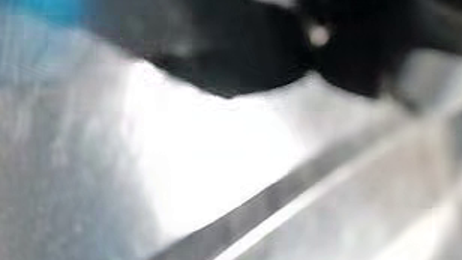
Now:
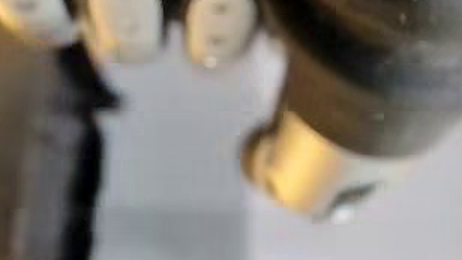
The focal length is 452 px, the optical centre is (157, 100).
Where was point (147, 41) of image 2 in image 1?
moved
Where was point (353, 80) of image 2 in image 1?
on the gripper
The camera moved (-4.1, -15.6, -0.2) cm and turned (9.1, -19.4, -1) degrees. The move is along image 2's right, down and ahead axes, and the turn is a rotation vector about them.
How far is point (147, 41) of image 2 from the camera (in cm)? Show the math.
In image 1: it moved, so can't triangulate
Depth by eye ≈ 10.7 cm
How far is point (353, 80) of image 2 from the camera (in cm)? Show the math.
In image 1: it moves with the camera, so can't triangulate
Depth by eye ≈ 7.2 cm
